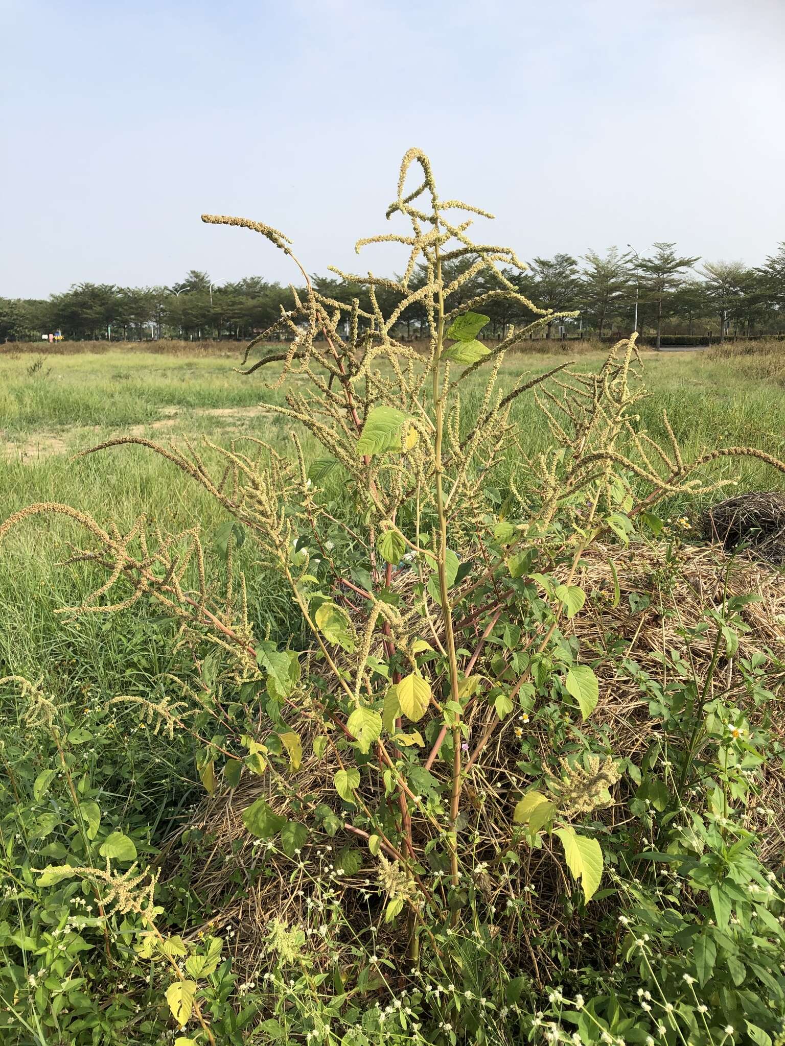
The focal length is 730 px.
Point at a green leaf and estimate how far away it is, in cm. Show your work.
Position in the image: (582, 859)
Edge pixels: (569, 827), (596, 891)
Size in the image = sqrt((596 - 569)**2 + (891 - 827)**2) = 69 px
Actual size ~ 11.3 cm
Distance = focal length * actual size / size in the image = 730 * 11.3 / 69 = 119.6 cm
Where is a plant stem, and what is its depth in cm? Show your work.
Position in the image: (444, 583)
Edge pixels: (439, 258), (454, 886)
Size in the image = sqrt((454 - 439)**2 + (886 - 258)**2) = 628 px
Actual size ~ 107.4 cm
Distance = focal length * actual size / size in the image = 730 * 107.4 / 628 = 124.8 cm
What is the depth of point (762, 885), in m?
1.291
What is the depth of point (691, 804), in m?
1.737
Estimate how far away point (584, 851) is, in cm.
120.4
